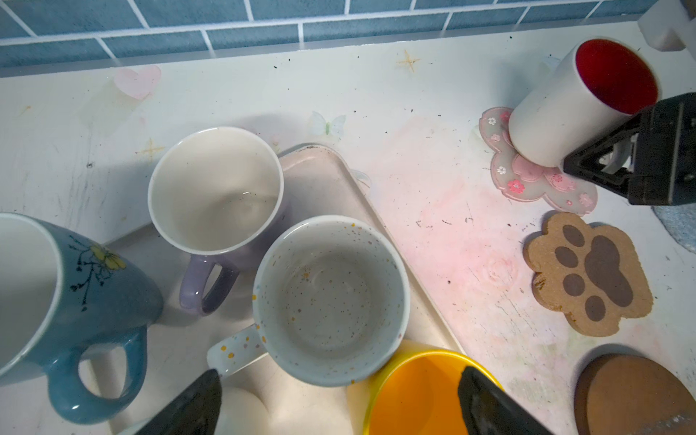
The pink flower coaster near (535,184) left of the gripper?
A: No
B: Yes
A

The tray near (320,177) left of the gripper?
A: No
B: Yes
B

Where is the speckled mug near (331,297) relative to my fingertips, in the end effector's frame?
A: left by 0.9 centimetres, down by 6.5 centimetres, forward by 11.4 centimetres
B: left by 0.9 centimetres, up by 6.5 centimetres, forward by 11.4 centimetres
A

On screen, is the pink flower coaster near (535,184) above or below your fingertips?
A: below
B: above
B

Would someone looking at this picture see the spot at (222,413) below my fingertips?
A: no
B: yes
B

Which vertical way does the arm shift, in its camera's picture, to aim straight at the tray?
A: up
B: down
A

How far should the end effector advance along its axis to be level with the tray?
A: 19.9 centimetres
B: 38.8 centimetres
A

